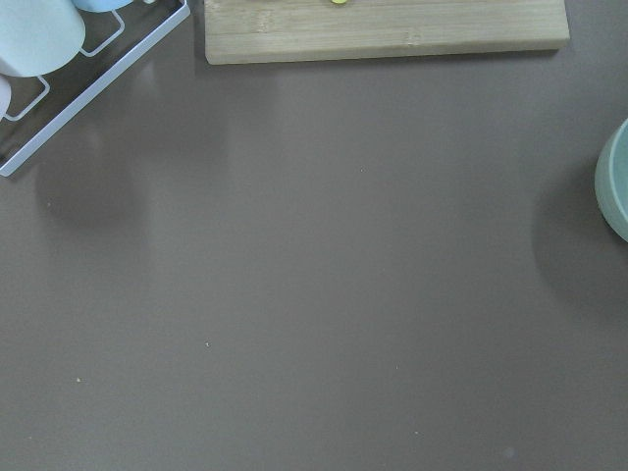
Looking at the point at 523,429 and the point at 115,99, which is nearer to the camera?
the point at 523,429

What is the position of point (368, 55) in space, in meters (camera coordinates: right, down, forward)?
(0.049, -0.165, 0.411)

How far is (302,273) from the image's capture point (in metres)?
0.388

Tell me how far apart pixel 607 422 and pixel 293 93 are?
385 mm

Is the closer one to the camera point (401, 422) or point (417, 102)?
point (401, 422)

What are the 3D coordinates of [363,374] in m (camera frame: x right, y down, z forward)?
(0.040, 0.112, 0.376)

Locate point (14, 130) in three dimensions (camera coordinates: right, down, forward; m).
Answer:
(-0.261, -0.093, 0.395)

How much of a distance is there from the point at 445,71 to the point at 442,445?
1.064 feet

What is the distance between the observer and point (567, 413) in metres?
0.374

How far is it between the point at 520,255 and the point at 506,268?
0.017 metres

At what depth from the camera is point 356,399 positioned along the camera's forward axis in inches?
14.70

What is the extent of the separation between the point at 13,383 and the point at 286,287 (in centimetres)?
23.6

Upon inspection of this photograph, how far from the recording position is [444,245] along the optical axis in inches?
15.46

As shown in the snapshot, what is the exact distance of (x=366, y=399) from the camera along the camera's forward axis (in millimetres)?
373

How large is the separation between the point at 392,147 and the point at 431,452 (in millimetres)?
258

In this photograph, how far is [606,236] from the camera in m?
0.396

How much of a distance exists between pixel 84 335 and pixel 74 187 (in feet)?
0.415

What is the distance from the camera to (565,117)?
0.411 m

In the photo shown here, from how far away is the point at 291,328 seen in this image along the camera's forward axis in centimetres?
38.1

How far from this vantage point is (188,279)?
38.6cm

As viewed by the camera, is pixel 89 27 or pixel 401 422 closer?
pixel 401 422
